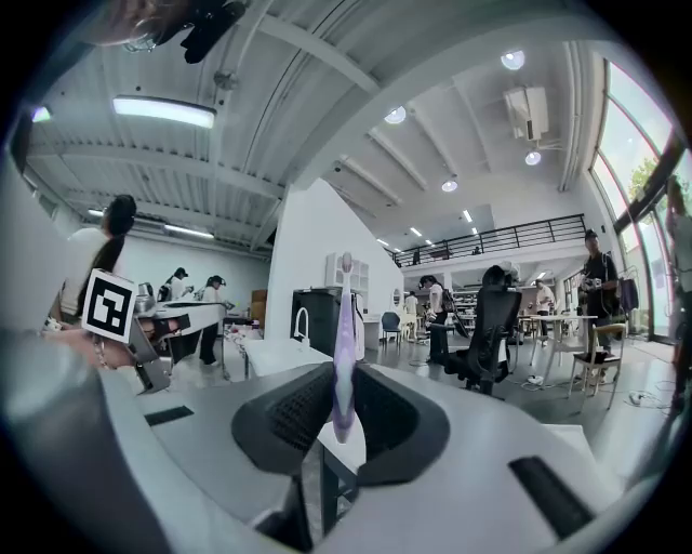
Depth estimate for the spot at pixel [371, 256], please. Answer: 4.03 metres
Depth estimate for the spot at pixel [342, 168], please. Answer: 5.25 metres
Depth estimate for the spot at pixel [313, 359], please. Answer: 1.03 metres
